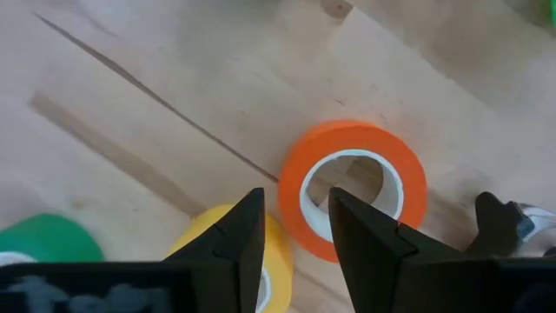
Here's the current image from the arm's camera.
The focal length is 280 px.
To be in line with the green roll at pixel x=45, y=239, the fingertips should slide 13.5 cm left.
The axial distance from the jaws to the green roll at pixel x=45, y=239 is 2.8 cm.
